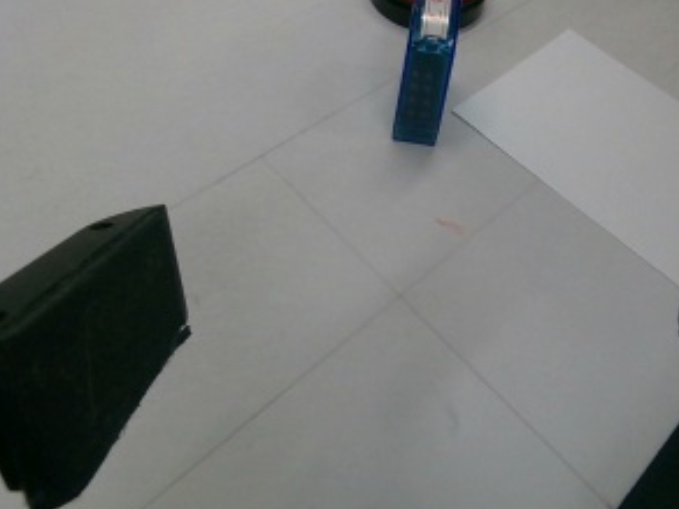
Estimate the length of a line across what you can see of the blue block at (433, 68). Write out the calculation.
Physical size: about 1.8 cm
Edges: (405, 64), (449, 71)
Size in pixels = sqrt((449 - 405)^2 + (71 - 64)^2) = 45 px
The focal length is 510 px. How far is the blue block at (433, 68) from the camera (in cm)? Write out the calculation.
Distance from the camera = focal length * physical size / size in pixels = 510 * 1.8 / 45 = 20.4 cm
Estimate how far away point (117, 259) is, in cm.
7.1
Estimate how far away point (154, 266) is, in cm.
8.1
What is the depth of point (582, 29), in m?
0.295
